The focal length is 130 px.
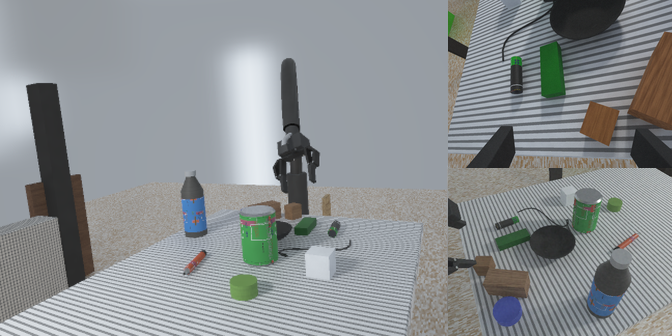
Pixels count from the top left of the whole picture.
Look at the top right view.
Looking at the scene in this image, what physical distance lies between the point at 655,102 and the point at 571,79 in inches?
4.49

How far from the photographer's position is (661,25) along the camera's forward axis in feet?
0.58

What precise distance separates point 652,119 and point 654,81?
1.48 inches

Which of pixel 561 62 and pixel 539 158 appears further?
pixel 539 158

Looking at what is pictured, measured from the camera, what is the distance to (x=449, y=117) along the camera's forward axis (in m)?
1.65

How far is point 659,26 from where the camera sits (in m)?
0.18

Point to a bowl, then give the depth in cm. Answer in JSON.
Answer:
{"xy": [584, 17], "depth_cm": 22.5}

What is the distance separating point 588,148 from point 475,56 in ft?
1.10

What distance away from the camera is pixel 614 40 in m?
0.20

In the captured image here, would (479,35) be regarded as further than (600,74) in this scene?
Yes

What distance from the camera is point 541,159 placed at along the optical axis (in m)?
1.04

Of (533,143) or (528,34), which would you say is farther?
(528,34)

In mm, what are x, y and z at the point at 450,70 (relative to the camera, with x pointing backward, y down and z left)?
(-1995, -221, 1751)

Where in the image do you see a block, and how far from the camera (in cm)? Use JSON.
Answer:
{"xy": [599, 123], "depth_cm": 13.2}

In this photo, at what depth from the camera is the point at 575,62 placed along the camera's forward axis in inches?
8.23

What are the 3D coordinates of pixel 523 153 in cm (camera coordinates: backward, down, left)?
(-19.5, 10.8, 5.8)

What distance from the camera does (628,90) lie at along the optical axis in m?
0.17

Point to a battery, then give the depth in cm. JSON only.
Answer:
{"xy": [516, 75], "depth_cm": 22.4}

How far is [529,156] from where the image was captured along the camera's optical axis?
1092mm

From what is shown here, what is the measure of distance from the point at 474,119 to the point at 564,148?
0.20 m
